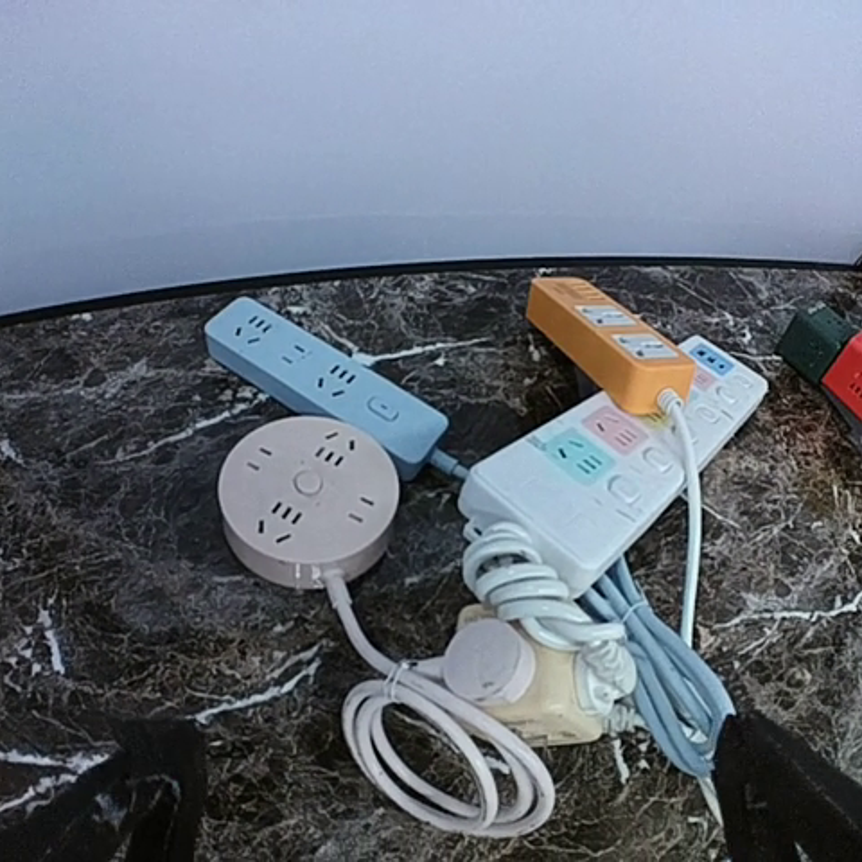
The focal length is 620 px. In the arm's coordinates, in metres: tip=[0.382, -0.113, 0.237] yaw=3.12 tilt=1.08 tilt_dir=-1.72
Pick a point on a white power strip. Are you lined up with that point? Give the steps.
White power strip: at (588, 480)
Where the gripper would land if it went straight down: (360, 808)
Gap right in the picture ≈ 0.099 m
Gap up in the picture ≈ 0.154 m
Picture right, in the arm's axes = (cos(yaw), sin(yaw)) = (cos(3.12), sin(3.12)) = (-1.000, 0.022)
Picture up, in the arm's axes = (-sin(yaw), cos(yaw)) = (-0.022, -1.000)
Move = gap right · picture right + gap up · picture up = 0.099 · (-1.000, 0.022) + 0.154 · (-0.022, -1.000) = (-0.102, -0.152) m
Target = tip + move = (0.382, -0.113) + (-0.102, -0.152) = (0.280, -0.265) m
Length of the move = √((-0.102)² + (-0.152)²) = 0.183 m
Lined up (within 0.02 m)? 0.183 ≥ 0.02, so no
